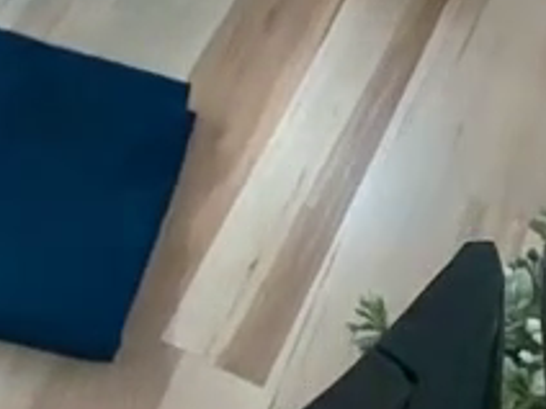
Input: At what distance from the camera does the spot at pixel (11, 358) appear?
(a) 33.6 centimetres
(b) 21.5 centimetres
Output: a
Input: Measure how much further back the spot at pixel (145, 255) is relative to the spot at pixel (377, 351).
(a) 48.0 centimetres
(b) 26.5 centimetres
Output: b
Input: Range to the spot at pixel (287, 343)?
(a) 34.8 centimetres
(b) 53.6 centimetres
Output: a
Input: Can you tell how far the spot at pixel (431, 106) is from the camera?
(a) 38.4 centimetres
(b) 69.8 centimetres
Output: a
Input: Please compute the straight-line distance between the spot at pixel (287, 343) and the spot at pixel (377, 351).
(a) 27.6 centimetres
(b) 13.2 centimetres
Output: a
